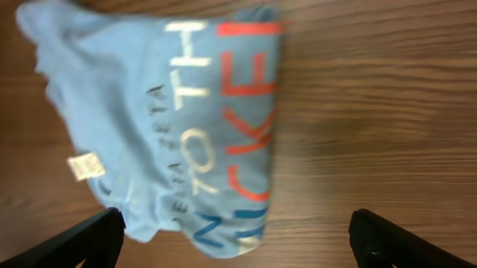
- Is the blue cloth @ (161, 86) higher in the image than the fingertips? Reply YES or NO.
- YES
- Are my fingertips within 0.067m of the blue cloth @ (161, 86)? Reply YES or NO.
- NO
